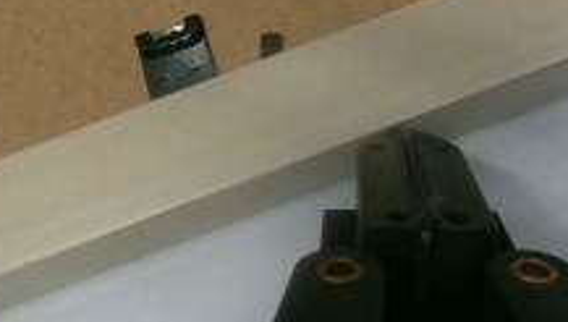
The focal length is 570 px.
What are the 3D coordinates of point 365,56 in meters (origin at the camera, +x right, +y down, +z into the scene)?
(0.019, -0.024, 0.128)

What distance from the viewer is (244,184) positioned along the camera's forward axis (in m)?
0.12

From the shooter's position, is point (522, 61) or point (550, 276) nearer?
point (550, 276)

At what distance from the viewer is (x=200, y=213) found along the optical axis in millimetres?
125

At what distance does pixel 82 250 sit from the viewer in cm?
12.2

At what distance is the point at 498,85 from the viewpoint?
11.3 centimetres

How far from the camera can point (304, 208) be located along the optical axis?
0.14 m

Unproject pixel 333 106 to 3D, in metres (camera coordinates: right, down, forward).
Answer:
(0.011, -0.012, 0.121)

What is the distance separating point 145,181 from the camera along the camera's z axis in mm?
122

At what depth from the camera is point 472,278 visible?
7.5cm

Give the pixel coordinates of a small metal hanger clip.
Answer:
[176,56]

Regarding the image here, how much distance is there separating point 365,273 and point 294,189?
0.205 ft

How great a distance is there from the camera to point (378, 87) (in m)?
0.12

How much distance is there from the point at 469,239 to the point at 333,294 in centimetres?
2.1

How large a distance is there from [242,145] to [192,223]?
23mm

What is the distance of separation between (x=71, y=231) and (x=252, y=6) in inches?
3.13

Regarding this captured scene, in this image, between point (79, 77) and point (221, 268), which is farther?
point (79, 77)

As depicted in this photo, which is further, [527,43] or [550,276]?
[527,43]
